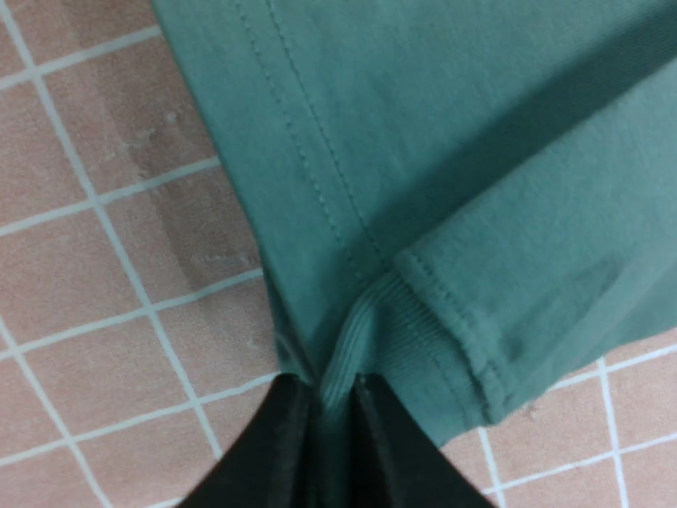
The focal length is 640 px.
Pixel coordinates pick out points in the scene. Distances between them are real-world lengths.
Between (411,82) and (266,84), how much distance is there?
4.0 centimetres

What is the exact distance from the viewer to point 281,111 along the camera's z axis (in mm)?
179

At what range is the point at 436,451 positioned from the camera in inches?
3.43

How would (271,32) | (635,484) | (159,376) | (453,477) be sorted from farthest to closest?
(635,484) > (159,376) > (271,32) > (453,477)

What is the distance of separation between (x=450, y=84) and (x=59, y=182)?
118 mm

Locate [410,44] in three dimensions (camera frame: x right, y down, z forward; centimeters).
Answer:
(2.0, -5.7, 17.6)

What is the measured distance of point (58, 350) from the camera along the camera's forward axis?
21.0cm

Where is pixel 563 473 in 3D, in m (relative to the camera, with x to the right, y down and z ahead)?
(0.091, 0.089, 0.261)

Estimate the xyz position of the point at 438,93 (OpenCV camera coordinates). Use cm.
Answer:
(2.8, -4.5, 18.2)

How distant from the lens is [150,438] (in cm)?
22.8

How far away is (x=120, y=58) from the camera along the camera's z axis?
7.05 inches

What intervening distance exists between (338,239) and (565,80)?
78mm

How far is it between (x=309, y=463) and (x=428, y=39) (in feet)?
0.403

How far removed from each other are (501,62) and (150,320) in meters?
0.135

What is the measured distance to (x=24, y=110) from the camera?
18.0 cm

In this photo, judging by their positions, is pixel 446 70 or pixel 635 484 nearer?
pixel 446 70

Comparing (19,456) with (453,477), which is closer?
(453,477)

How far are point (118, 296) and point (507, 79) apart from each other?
13.7cm

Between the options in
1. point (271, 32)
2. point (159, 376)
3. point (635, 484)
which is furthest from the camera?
point (635, 484)

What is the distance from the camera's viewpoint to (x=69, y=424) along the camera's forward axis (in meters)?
0.221

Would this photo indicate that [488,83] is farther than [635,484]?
No

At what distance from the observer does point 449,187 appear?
7.42 inches

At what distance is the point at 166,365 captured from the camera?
0.218 meters
